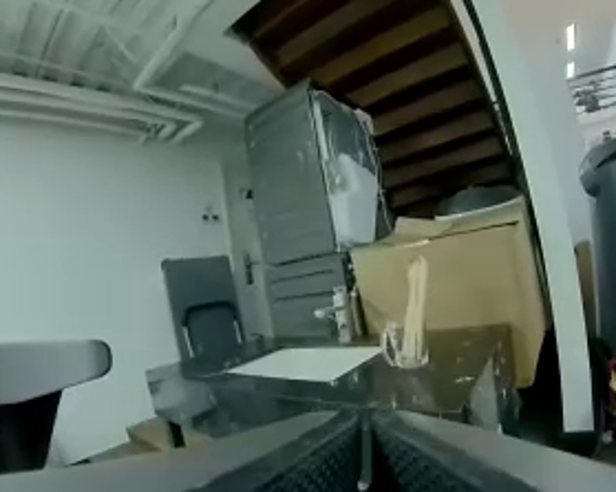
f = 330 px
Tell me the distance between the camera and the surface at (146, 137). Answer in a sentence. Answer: The z-distance from the camera to the surface at (146, 137) is 2.85 m.
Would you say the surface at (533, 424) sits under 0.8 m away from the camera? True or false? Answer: False
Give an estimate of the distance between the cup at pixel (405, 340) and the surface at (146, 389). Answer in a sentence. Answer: A straight line from the cup at pixel (405, 340) to the surface at (146, 389) would be 2.57 m long.
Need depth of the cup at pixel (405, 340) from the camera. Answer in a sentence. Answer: The distance from the camera to the cup at pixel (405, 340) is 0.64 m.
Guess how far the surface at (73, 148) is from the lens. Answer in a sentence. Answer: The distance between the lens and the surface at (73, 148) is 2.47 m.
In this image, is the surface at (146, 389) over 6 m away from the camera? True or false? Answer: False
